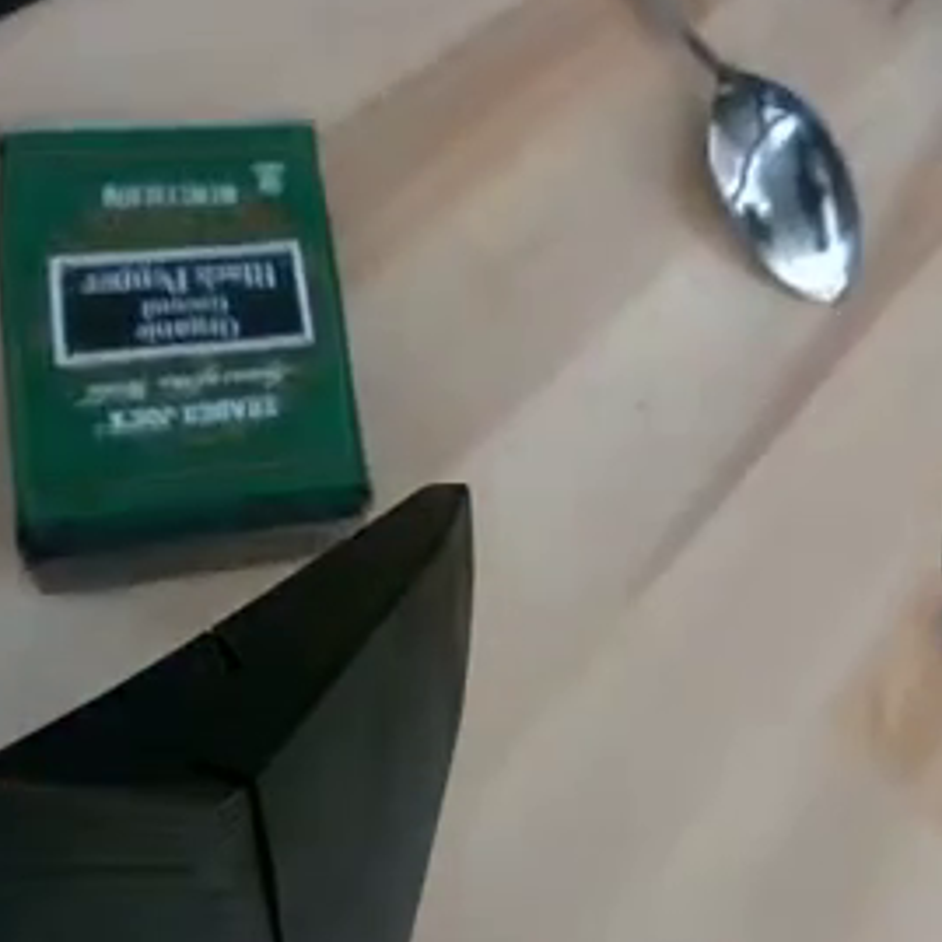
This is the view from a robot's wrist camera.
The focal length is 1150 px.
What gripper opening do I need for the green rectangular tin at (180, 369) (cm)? 5.6cm
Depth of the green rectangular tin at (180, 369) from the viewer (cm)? 19.9cm
